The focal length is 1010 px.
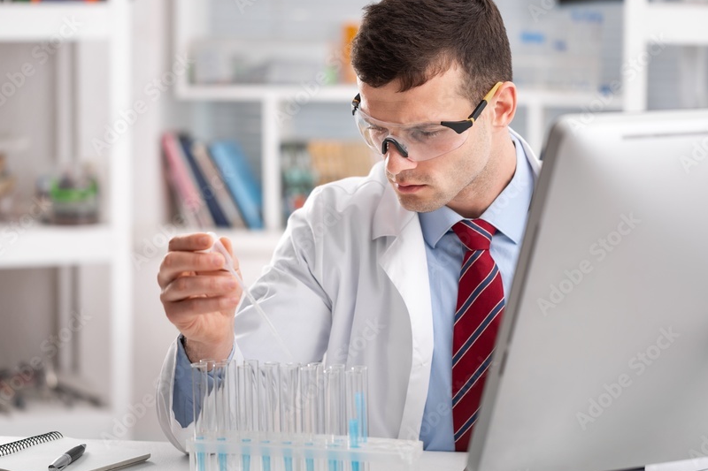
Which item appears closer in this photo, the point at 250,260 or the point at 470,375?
the point at 470,375

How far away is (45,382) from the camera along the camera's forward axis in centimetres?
321

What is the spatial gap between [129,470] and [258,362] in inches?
11.3

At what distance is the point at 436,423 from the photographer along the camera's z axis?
1.67 metres

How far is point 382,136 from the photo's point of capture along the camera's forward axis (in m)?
1.60

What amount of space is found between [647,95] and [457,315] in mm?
1956

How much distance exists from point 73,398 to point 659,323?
2.47 m

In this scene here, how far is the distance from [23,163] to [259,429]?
90.6 inches

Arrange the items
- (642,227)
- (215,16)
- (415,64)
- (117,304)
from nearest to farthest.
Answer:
(642,227) < (415,64) < (117,304) < (215,16)

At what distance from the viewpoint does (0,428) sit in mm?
2893

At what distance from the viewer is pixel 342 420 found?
1.23 m

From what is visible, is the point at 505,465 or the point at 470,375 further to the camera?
the point at 470,375

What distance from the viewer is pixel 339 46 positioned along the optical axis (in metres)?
3.49

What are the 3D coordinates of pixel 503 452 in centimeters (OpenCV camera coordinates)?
(15, 21, 99)

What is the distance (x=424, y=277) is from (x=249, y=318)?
306 mm

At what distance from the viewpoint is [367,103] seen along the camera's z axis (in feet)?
5.35

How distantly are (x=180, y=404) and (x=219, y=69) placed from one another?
2.17 m

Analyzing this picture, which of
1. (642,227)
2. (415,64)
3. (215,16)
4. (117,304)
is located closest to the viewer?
(642,227)

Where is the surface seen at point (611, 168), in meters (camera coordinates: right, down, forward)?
(0.24, -0.06, 0.94)

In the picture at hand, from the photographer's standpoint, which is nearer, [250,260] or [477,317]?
[477,317]

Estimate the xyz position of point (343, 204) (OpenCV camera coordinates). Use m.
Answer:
(-0.02, -0.06, 1.85)

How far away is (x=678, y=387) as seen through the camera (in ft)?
3.45

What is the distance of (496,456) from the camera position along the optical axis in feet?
3.23
